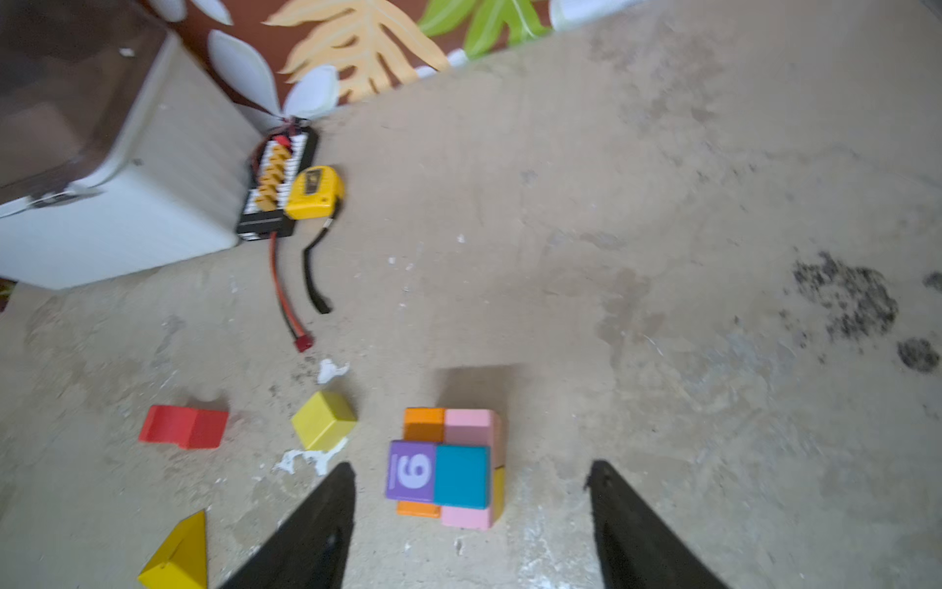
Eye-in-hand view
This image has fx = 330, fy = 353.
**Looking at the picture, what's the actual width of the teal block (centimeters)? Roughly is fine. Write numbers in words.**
three centimetres

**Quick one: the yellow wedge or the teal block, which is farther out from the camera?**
the yellow wedge

